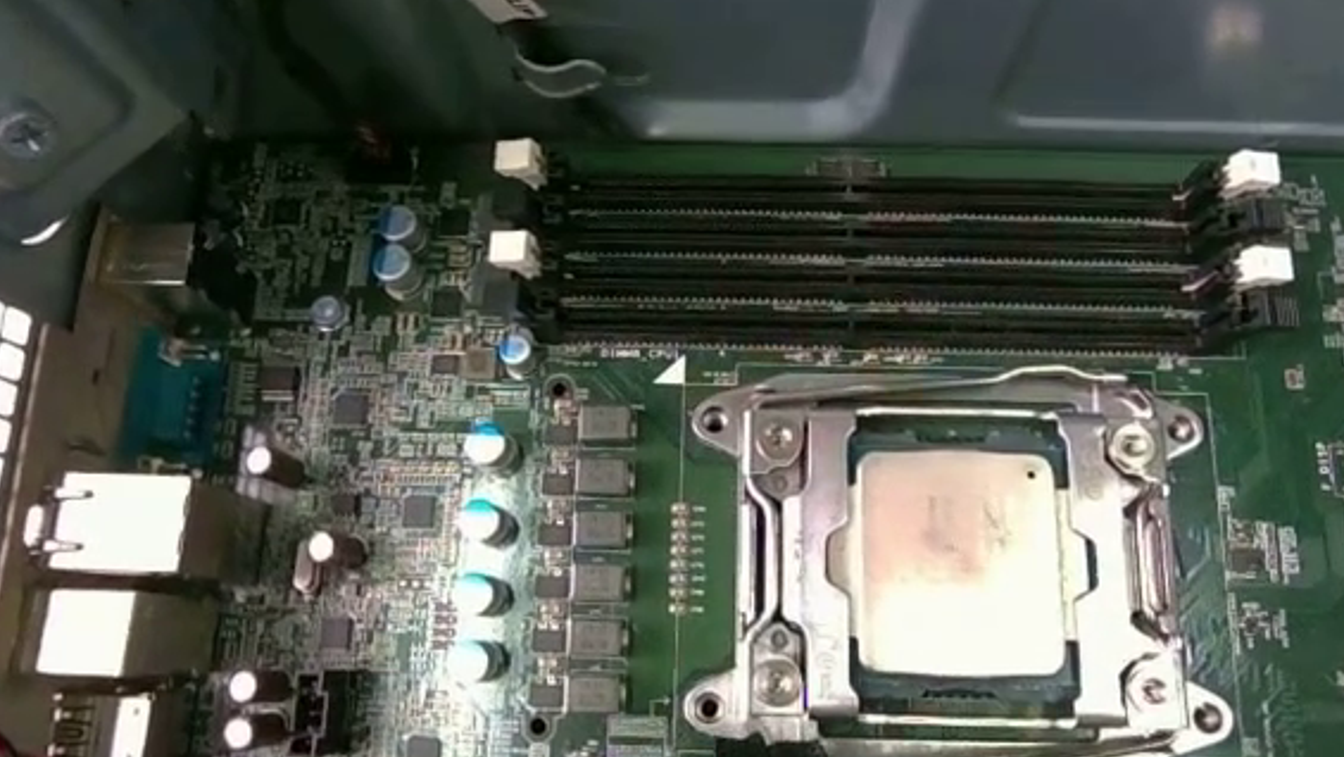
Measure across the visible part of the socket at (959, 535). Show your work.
Actual span ~ 6.7 cm
Edge pixels: (956, 720), (963, 377)
Apparent span = sqrt((963 - 956)**2 + (720 - 377)**2) = 343 px
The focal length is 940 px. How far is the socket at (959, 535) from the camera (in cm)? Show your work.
Depth = focal length * actual span / apparent span = 940 * 6.7 / 343 = 18.4 cm
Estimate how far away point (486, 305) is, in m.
0.181
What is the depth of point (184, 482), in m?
0.161
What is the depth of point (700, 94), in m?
0.200
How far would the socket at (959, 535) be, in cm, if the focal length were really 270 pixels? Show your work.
Depth = focal length * actual span / apparent span = 270 * 6.7 / 343 = 5.3 cm
